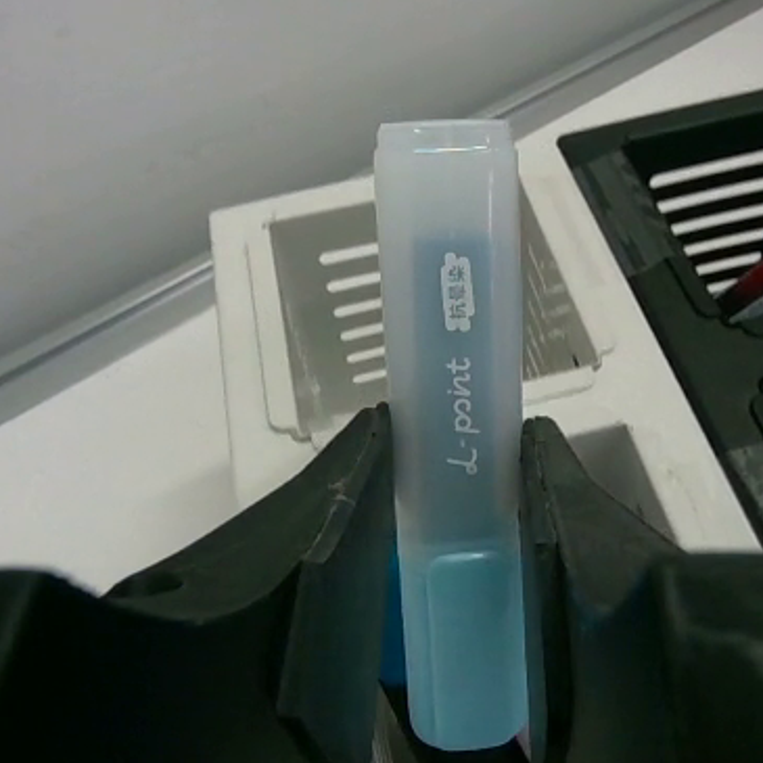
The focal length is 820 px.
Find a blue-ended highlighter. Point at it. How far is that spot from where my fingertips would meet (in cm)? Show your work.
Where the fingertips would meet: at (454, 432), depth: about 14.9 cm
Blue-ended highlighter: at (446, 174), depth: about 12.6 cm
Forward = object depth - fingertip depth = 12.6 - 14.9 = -2.3 cm
Right of the fingertips: about 0.0 cm
Down from the fingertips: about -4.2 cm
Distance = sqrt(forward^2 + right^2 + down^2) = sqrt((-2.3)^2 + 0.0^2 + (-4.2)^2) = 4.8 cm
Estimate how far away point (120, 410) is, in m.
0.352
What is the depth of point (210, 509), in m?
0.321
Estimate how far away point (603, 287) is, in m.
0.213
